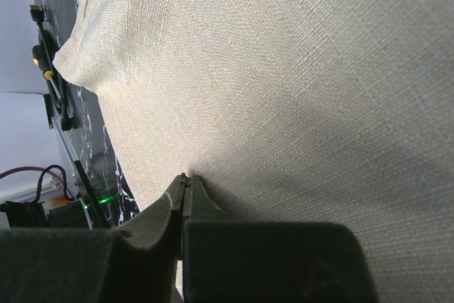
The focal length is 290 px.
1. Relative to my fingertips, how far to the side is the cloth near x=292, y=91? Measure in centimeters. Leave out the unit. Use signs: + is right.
3.4
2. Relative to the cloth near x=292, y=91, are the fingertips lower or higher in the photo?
lower
